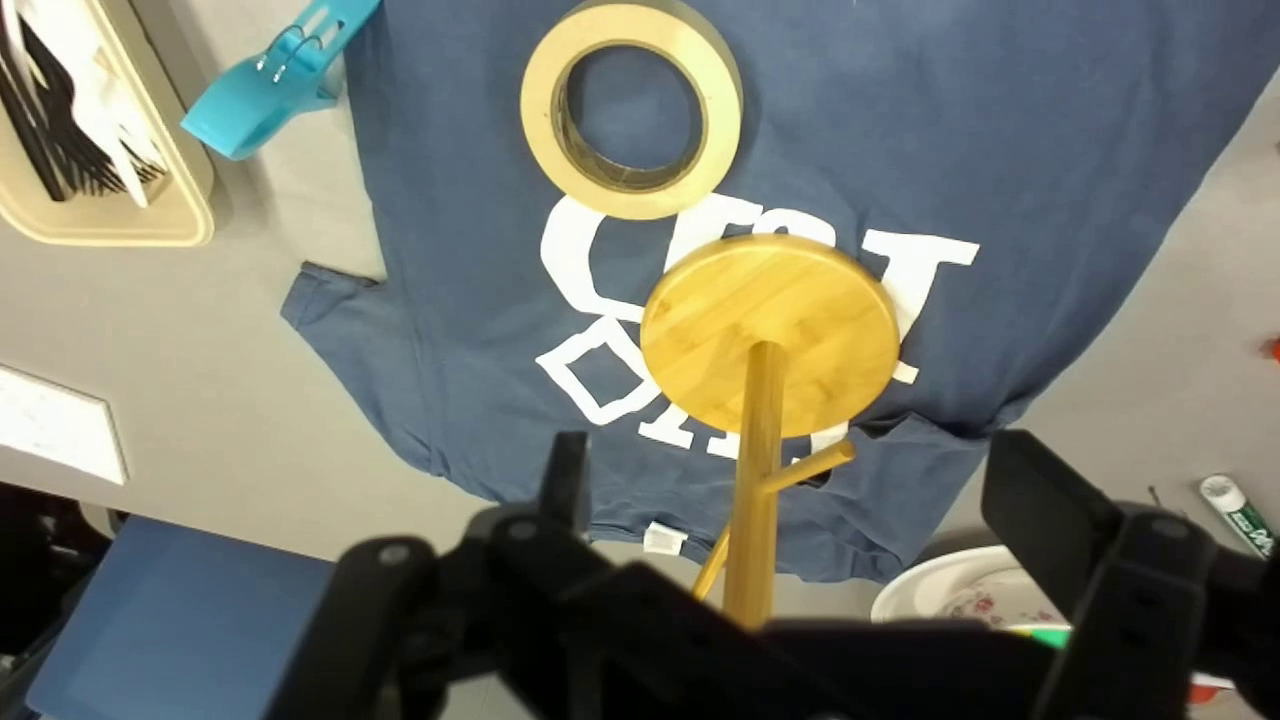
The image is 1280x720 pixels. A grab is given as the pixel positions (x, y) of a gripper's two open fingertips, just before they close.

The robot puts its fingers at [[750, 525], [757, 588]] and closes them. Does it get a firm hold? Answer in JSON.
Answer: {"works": true}

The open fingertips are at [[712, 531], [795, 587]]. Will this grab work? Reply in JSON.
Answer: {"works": true}

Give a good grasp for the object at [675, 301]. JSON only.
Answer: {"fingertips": [[704, 553], [799, 568]]}

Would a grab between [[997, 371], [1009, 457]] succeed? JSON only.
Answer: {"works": false, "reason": "misses"}

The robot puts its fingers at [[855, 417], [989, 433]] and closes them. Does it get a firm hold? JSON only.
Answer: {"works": true}

